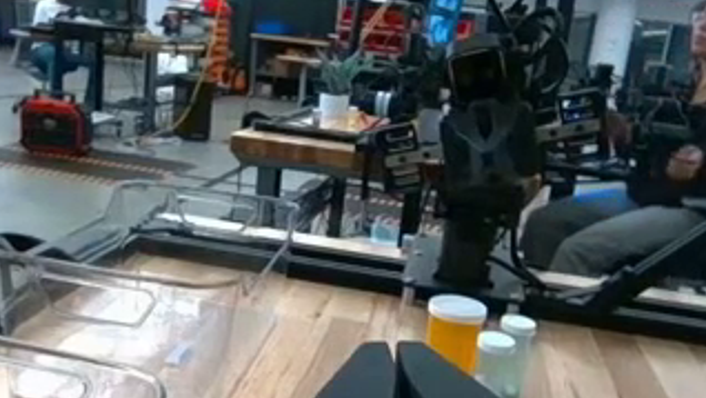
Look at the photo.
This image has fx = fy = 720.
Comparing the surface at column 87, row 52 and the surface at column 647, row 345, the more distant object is the surface at column 87, row 52.
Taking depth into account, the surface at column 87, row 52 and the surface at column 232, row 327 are 498.9 cm apart.
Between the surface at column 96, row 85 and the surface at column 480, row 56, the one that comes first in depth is the surface at column 480, row 56.
